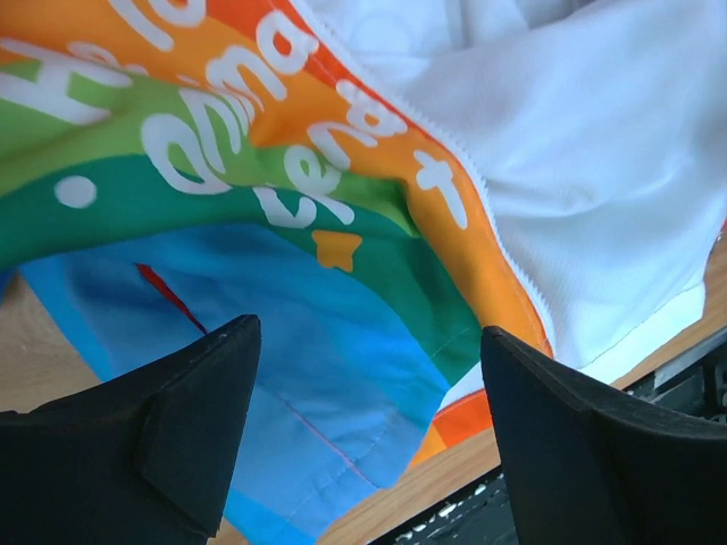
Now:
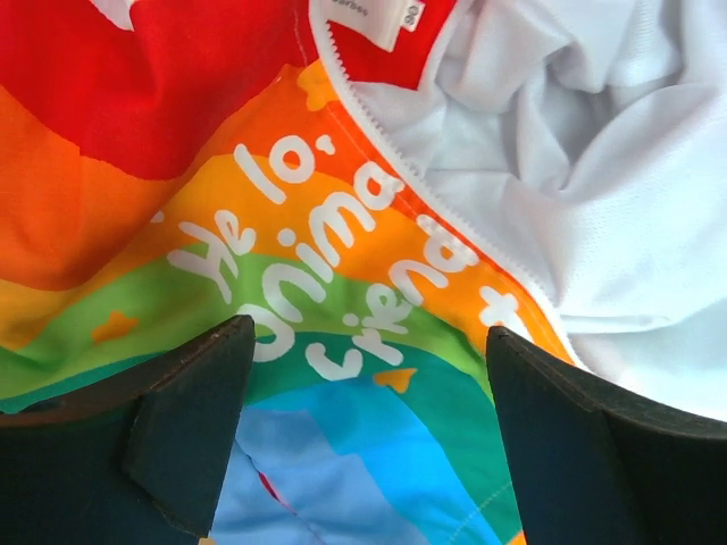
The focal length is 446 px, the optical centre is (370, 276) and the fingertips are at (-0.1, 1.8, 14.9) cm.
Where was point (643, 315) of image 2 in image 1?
[565, 198]
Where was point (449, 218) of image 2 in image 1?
[373, 85]
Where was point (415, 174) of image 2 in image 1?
[331, 33]
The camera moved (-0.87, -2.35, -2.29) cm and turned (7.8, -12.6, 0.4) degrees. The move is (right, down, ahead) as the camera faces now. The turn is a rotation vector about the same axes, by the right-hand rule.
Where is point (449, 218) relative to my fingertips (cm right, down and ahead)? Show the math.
Same point in image 1: (373, 85)
Lens distortion: small
Corrected for the turn = (373, 85) rotated by (-7.8, 12.6, -0.4) degrees = (469, 149)
Disparity in y = 149 − 218 = -69 px
Pixels from centre = 149 − 276 = -127 px
Depth = (focal length × move down − pixels from centre × move ahead) ÷ disparity = (446 × (-2.35) − (-127) × (-2.29)) ÷ (-69) = (-1048.1 − 290.83) ÷ (-69) = -1338.93 ÷ (-69) = 19.4 cm
Right of the camera = (x − centre x) × depth ÷ focal length = (449 − 370) × 19.4 ÷ 446 = 3.4 cm
Down from the camera = (y − centre y) × depth ÷ focal length = (218 − 276) × 19.4 ÷ 446 = -2.5 cm
Offset = (right, down, depth) − fingertips = (3.4, -2.5, 19.4) − (-0.1, 1.8, 14.9) = (3.5, -4.3, 4.5) cm
Is that point where the fingertips would close? no
